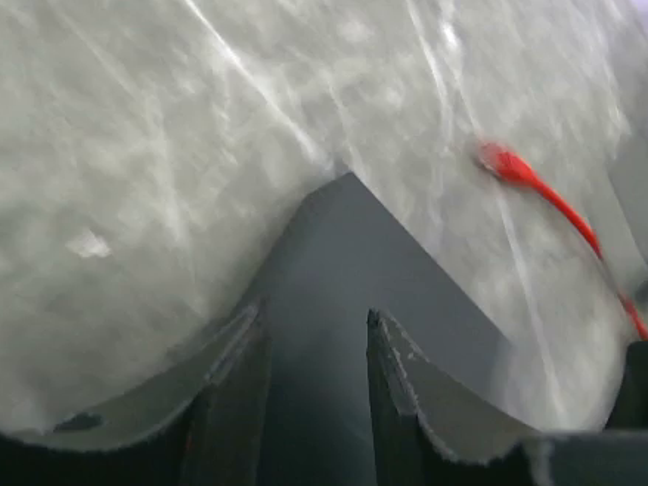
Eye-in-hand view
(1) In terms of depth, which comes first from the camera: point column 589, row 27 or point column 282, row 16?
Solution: point column 282, row 16
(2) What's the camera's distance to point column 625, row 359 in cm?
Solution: 33.2 cm
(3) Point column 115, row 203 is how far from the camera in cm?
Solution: 16.7 cm
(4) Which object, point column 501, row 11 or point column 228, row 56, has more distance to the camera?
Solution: point column 501, row 11
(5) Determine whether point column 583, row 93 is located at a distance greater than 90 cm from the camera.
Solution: no
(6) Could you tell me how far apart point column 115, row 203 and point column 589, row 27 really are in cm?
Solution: 43.8 cm
